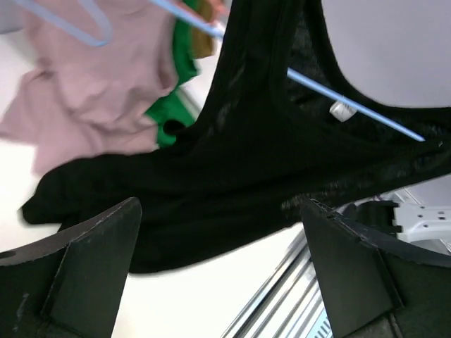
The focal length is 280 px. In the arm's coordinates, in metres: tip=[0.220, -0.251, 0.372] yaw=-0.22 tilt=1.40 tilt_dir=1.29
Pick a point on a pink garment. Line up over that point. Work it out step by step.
Pink garment: pixel (79, 105)
Where the gripper would land: (147, 286)
Error right in the picture ≈ -0.166 m
Error up in the picture ≈ 0.273 m
Picture right, in the arm's axes = (cos(yaw), sin(yaw)) = (cos(-0.22), sin(-0.22)) = (0.976, -0.218)
Picture up, in the arm's axes = (-sin(yaw), cos(yaw)) = (0.218, 0.976)
Move = error right * picture right + error up * picture up = -0.166 * (0.976, -0.218) + 0.273 * (0.218, 0.976) = (-0.103, 0.303) m
Target = tip + move = (0.220, -0.251) + (-0.103, 0.303) = (0.117, 0.052) m
Length of the move = sqrt((-0.103)^2 + 0.303^2) = 0.320 m
Lined up before moving (within 0.02 m)? 0.320 >= 0.02, so no
